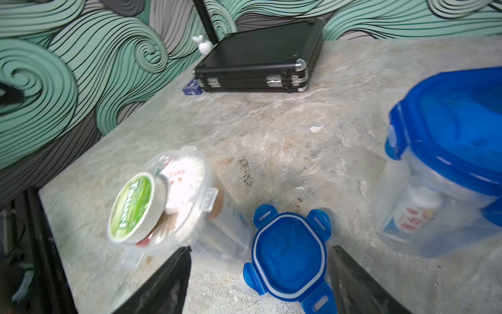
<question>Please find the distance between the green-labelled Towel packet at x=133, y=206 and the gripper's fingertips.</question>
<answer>roughly 9.3cm</answer>
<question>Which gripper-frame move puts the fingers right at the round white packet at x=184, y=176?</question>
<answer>5.5cm to the left, 1.4cm up and 5.0cm forward</answer>
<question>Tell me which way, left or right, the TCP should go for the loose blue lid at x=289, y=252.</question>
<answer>right</answer>
